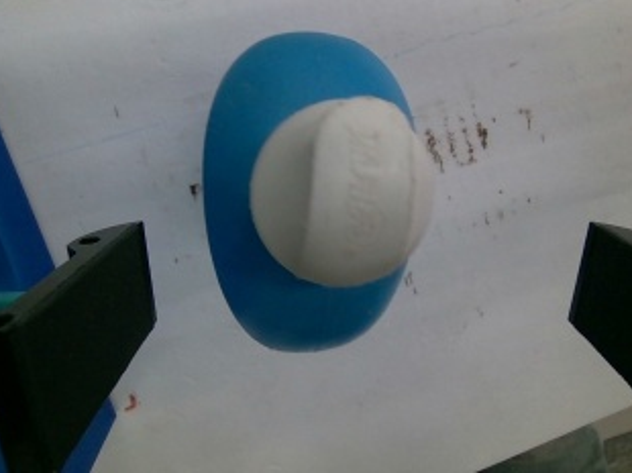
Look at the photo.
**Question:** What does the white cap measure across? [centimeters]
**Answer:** Best guess: 2.9 cm.

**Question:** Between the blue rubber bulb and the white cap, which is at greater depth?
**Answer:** That would be the blue rubber bulb.

